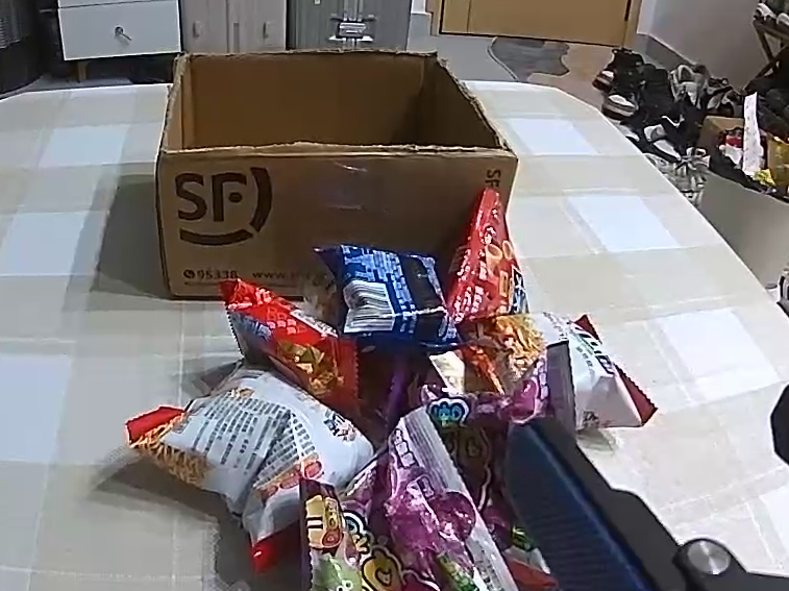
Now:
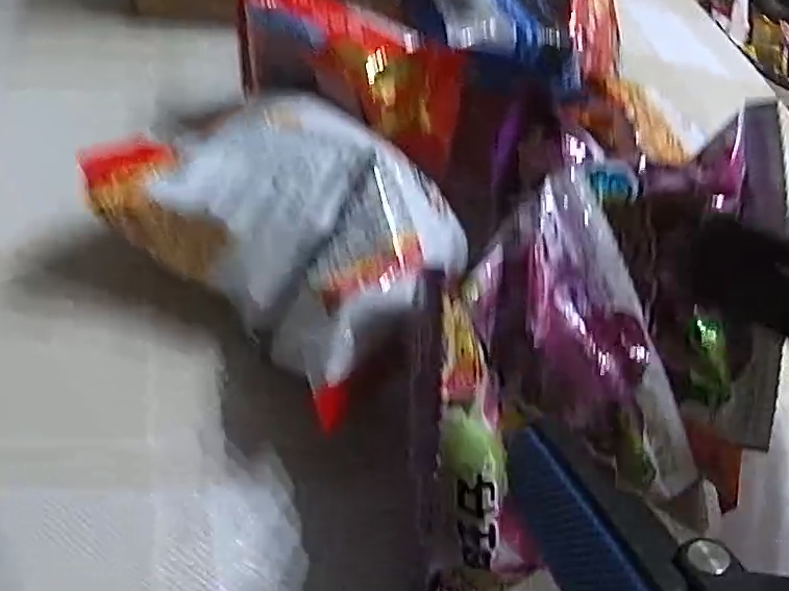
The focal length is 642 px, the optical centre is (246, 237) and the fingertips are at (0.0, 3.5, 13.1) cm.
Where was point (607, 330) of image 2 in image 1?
[444, 505]
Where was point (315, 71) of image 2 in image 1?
[268, 355]
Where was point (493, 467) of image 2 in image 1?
[351, 585]
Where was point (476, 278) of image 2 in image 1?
[357, 478]
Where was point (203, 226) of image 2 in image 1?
[194, 458]
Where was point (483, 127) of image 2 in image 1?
[383, 376]
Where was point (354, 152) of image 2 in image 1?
[278, 413]
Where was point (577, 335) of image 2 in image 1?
[420, 509]
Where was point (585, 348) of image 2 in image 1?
[424, 517]
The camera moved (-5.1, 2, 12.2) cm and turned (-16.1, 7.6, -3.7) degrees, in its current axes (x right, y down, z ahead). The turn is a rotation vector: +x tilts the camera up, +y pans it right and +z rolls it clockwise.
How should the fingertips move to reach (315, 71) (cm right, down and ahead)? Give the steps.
Same point in image 1: (268, 355)
Lens distortion: small
Without the rotation = (268, 355) rotated by (16.1, -7.6, 3.7) degrees = (181, 171)
Disparity in x = 181 - 315 = -134 px
Pixels from centre = 181 - 246 = -65 px
Depth = (focal length * move right - pixels from centre * move ahead) / disparity = (642 * (-5.1) - (-65) * 12.2) / (-134) = (-3274.2 - (-793)) / (-134) = -2481.2 / (-134) = 18.5 cm
Right of the camera = (x - centre x) * depth / focal length = (315 - 246) * 18.5 / 642 = 2.0 cm
Down from the camera = (y - centre y) * depth / focal length = (71 - 237) * 18.5 / 642 = -4.8 cm
Offset = (right, down, depth) - fingertips = (2.0, -4.8, 18.5) - (0.0, 3.5, 13.1) = (2.0, -8.3, 5.4) cm
Between the fingers? no
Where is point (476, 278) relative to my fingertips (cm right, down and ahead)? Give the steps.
Same point in image 1: (357, 478)
Lens distortion: large, but it mostly cancels out here
Without the rotation = (357, 478) rotated by (16.1, -7.6, 3.7) degrees = (257, 289)
Disparity in x = 257 - 476 = -219 px
Pixels from centre = 257 - 246 = 11 px
Depth = (focal length * move right - pixels from centre * move ahead) / disparity = (642 * (-5.1) - 11 * 12.2) / (-219) = (-3274.2 - 134.2) / (-219) = -3408.4 / (-219) = 15.6 cm
Right of the camera ~ 5.8 cm
Down from the camera ~ 1.1 cm
Offset = (right, down, depth) - fingertips = (5.8, 1.1, 15.6) - (0.0, 3.5, 13.1) = (5.8, -2.4, 2.5) cm
Between the fingers? no
